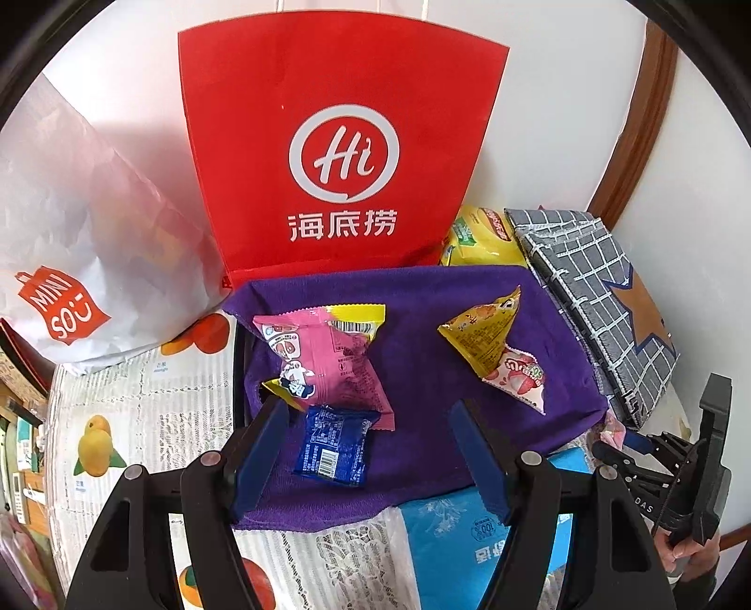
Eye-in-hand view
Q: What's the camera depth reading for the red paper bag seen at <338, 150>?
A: 18.0 cm
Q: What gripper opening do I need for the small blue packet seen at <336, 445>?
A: 4.3 cm
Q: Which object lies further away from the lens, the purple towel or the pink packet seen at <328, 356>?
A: the purple towel
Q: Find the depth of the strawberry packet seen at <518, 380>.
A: 23.1 cm
